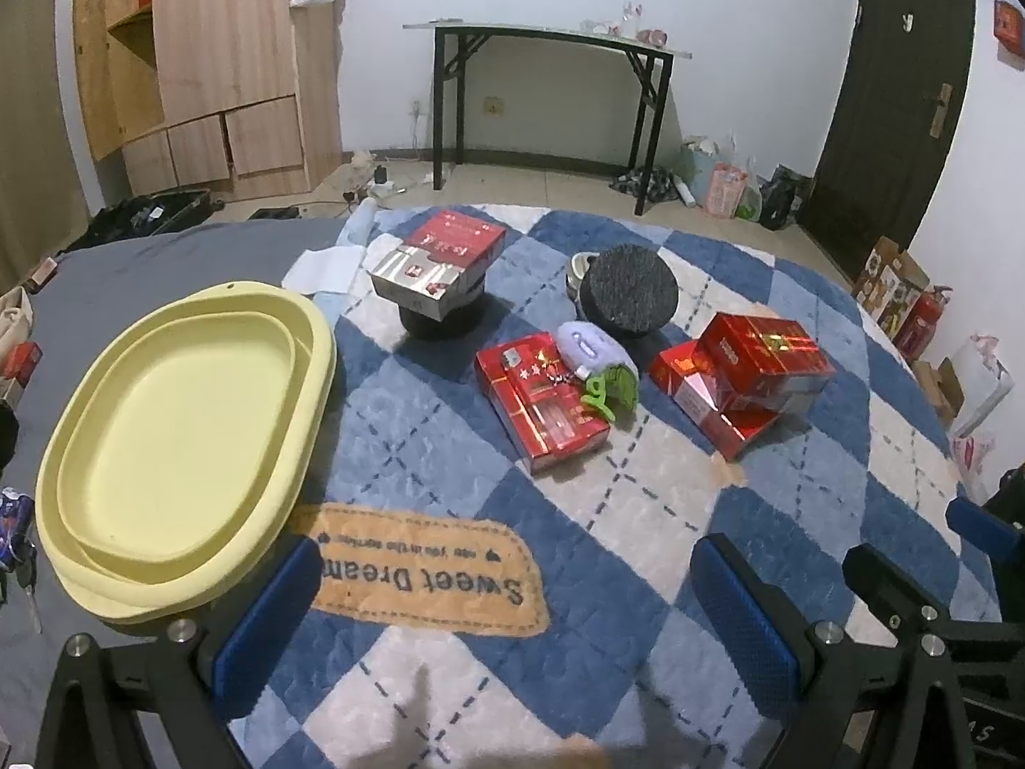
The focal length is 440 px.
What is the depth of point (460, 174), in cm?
174.8
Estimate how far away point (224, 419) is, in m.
0.28
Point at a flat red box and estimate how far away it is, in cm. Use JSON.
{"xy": [541, 399], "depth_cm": 27.6}
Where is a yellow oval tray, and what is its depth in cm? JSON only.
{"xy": [174, 428], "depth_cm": 27.3}
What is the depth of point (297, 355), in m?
0.29
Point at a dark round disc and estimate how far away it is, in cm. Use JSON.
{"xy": [626, 289], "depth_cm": 29.1}
